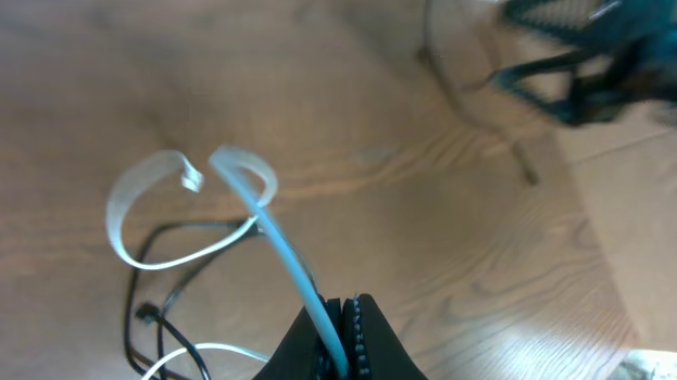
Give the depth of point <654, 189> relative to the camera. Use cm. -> 64.3 cm
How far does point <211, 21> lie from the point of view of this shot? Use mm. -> 433 mm
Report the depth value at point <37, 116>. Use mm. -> 321 mm
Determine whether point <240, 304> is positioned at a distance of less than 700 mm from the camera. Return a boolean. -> true
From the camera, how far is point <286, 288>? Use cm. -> 39.2 cm
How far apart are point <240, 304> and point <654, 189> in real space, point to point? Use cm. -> 75.2 cm
